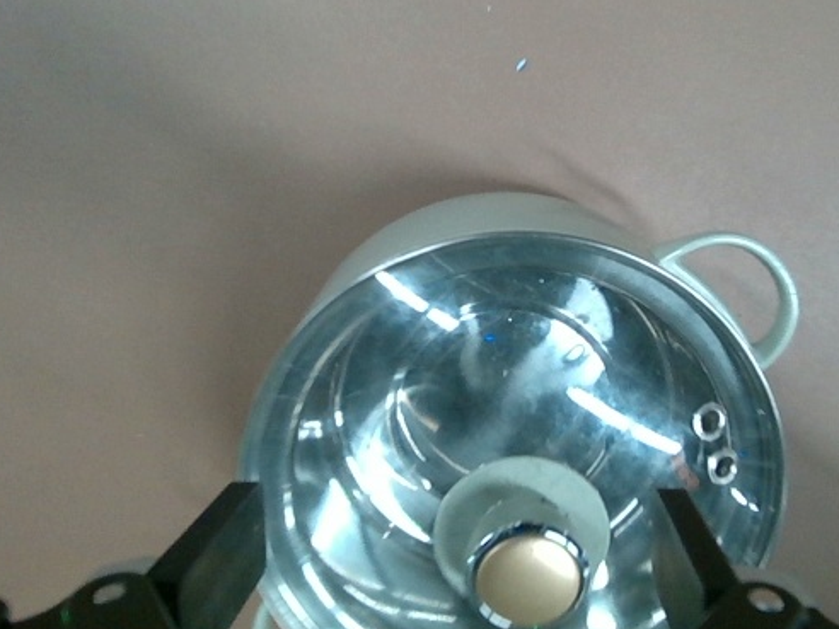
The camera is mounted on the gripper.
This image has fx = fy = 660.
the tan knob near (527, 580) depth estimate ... 0.232 metres
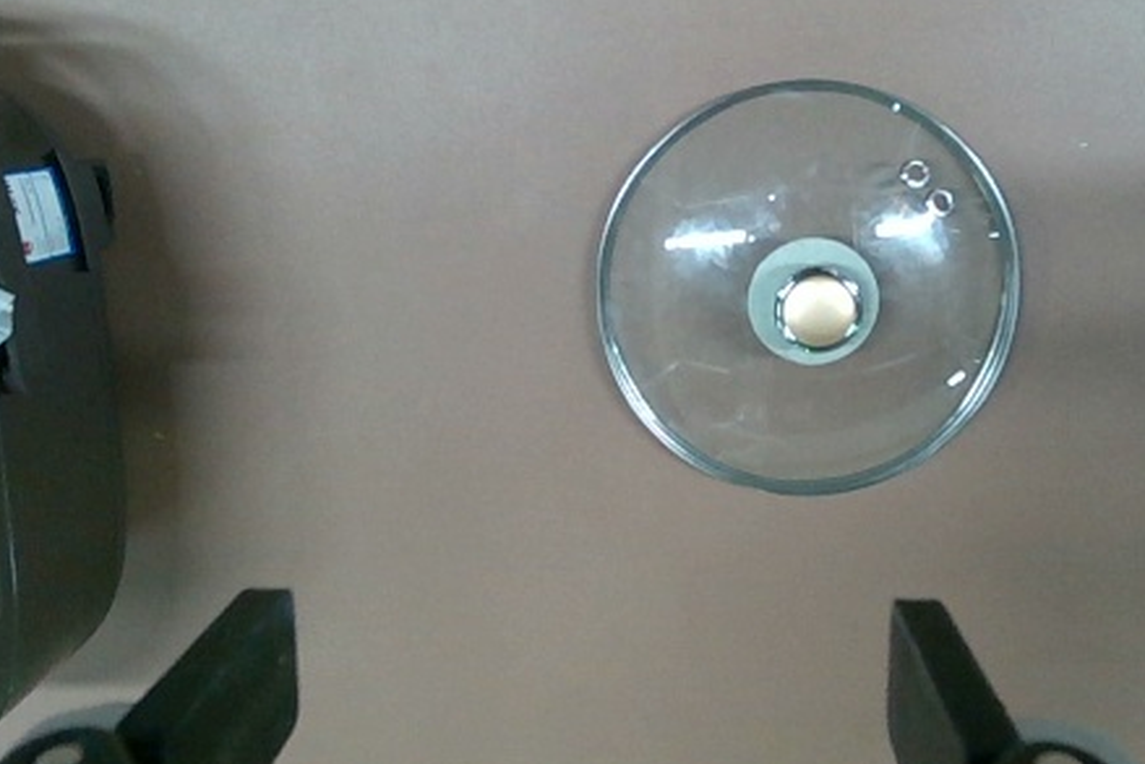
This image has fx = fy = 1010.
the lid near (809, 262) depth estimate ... 0.535 metres
